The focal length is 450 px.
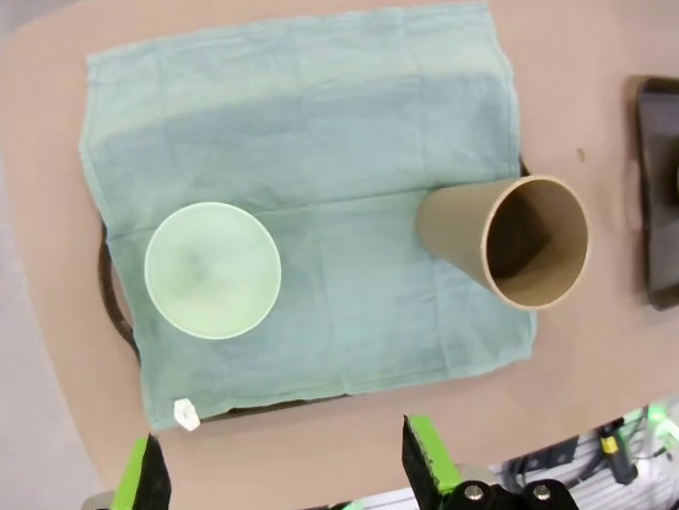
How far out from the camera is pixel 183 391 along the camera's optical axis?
411mm

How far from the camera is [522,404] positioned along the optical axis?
479mm

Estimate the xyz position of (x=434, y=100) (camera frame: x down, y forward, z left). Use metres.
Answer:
(-0.143, 0.390, -0.088)

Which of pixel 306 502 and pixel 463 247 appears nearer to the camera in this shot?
pixel 463 247

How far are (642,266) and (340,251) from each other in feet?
1.267

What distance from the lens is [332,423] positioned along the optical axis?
451 mm

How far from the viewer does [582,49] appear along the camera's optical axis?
41.7 centimetres

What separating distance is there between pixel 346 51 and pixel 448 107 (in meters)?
0.108

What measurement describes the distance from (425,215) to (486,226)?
130mm

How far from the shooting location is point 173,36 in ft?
1.206

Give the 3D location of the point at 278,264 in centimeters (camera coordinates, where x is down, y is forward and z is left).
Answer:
(0.8, 38.0, 5.3)

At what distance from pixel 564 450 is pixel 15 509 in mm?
1926

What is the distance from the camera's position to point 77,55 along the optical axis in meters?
0.357

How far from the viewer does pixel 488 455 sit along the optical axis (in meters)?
0.485

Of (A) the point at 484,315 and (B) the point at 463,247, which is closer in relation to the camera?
(B) the point at 463,247

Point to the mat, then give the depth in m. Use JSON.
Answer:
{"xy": [306, 160], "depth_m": 0.394}

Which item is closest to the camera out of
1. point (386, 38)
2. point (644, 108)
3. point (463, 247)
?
point (463, 247)

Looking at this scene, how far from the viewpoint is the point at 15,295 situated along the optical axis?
1.131 m
